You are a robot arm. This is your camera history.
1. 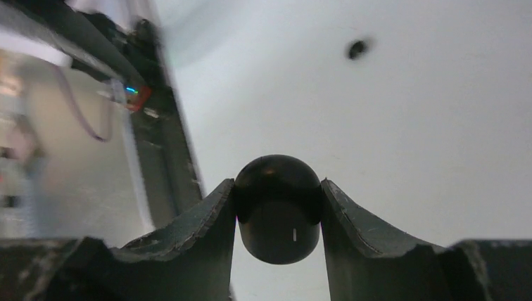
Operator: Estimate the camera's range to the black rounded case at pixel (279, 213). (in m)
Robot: 0.129
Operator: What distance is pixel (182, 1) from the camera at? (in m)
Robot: 0.552
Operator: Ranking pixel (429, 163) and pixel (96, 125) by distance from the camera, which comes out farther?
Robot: pixel (96, 125)
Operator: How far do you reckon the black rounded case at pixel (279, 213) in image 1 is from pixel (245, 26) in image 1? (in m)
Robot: 0.421
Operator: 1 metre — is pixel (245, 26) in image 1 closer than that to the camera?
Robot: yes
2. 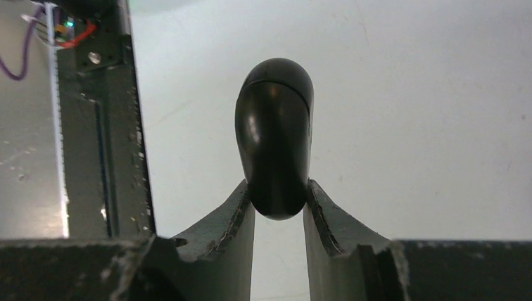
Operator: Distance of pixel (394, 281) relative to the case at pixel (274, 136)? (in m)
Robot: 0.060
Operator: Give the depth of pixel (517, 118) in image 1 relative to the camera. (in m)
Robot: 0.310
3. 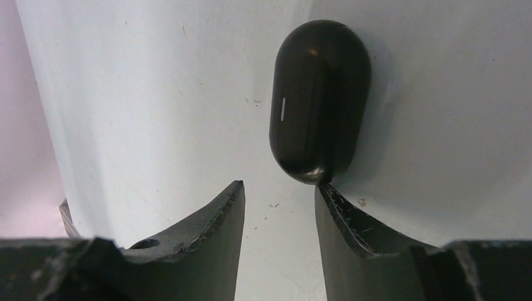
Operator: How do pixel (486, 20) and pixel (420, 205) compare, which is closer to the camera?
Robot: pixel (486, 20)
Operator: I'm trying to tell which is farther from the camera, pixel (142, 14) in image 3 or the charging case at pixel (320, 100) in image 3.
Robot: pixel (142, 14) in image 3
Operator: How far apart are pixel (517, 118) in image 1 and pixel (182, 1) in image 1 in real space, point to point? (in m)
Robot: 0.539
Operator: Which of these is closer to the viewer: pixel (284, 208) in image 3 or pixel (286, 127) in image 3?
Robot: pixel (286, 127) in image 3
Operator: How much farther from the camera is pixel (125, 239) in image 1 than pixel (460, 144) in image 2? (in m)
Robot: 0.227
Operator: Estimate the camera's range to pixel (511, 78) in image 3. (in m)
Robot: 0.086
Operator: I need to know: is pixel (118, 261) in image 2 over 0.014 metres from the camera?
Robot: yes
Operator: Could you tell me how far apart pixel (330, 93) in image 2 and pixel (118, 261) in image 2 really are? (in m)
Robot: 0.358
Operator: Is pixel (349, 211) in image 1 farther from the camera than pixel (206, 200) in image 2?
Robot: no
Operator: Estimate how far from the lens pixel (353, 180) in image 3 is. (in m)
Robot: 0.136
